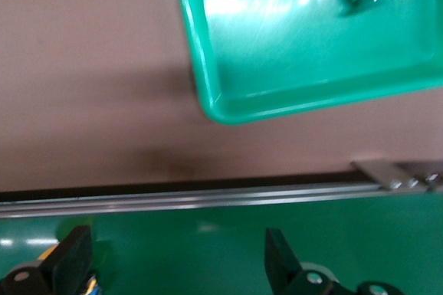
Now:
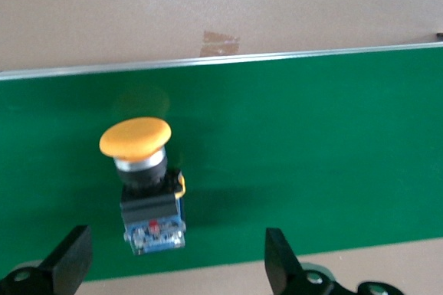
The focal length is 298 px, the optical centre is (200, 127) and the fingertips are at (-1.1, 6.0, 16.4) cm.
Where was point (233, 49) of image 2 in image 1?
[191, 174]
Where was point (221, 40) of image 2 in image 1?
[182, 169]
